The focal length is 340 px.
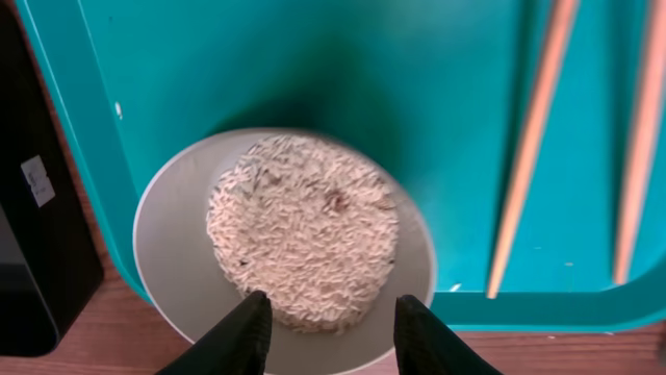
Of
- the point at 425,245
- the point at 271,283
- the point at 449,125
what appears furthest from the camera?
the point at 271,283

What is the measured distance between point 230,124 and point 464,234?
128 mm

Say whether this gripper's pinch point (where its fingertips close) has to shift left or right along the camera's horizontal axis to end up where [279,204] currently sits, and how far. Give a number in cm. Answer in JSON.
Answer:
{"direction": "left", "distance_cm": 2.5}

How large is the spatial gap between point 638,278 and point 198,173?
226mm

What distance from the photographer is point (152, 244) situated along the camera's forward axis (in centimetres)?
13.8

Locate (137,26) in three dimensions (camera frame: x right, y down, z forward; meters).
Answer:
(-0.084, -0.070, 0.144)

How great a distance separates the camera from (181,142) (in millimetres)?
164

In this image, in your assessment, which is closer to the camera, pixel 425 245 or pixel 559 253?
pixel 425 245

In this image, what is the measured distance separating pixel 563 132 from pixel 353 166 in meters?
0.094

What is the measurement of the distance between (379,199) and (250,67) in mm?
82

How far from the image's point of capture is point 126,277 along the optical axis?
18.2cm

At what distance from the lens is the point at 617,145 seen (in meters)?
0.148

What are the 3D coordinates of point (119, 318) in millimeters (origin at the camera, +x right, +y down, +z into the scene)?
(-144, 87, 224)

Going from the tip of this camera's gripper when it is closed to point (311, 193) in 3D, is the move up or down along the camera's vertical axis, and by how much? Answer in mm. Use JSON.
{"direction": "up", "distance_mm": 32}

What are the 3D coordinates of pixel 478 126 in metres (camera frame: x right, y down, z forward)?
(0.064, -0.027, 0.149)

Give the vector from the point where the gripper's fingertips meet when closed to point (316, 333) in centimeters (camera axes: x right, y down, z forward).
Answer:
(-0.8, 4.0, 7.6)

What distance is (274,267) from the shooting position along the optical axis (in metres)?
0.168

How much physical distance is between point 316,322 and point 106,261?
13.6cm

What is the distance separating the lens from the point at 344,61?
14.3 cm

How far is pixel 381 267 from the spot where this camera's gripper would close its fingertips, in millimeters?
73

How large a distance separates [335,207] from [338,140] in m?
0.031

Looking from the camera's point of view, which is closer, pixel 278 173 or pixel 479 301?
pixel 278 173

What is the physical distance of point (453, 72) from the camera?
141mm

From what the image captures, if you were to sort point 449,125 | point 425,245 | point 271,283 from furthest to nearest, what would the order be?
point 271,283, point 449,125, point 425,245

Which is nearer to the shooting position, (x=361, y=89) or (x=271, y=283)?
(x=361, y=89)

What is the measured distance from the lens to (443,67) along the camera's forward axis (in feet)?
0.460

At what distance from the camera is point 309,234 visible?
0.162m
